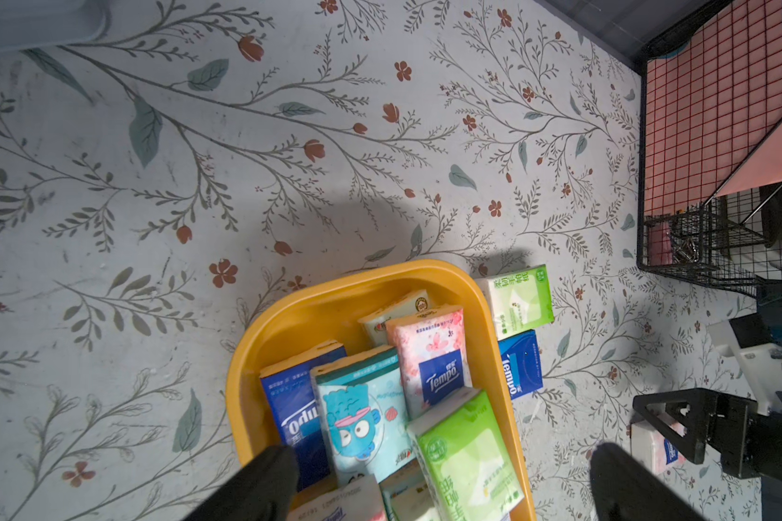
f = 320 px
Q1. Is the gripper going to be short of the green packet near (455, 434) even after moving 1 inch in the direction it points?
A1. Yep.

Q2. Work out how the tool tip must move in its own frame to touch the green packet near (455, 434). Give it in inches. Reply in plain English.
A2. The TCP reaches the green packet near (455, 434) after a tool-frame translation of 0.4 inches right, 2.7 inches down and 2.5 inches forward.

